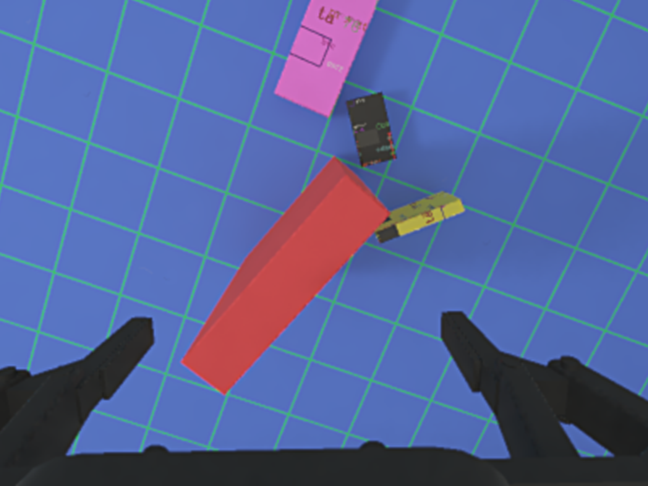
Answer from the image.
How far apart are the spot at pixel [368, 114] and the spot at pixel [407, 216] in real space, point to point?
about 0.082 m
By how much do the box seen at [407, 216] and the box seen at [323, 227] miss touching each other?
about 0.031 m
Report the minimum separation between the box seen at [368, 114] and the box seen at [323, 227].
about 0.008 m
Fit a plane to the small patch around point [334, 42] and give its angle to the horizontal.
about 0°
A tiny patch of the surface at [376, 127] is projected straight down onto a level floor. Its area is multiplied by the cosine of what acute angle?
about 0°
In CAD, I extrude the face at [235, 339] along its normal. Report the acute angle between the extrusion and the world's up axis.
about 0°
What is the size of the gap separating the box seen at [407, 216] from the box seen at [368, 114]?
about 0.040 m
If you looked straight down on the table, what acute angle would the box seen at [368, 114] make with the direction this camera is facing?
about 13°
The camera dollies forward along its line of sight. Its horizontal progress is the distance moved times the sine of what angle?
about 16°
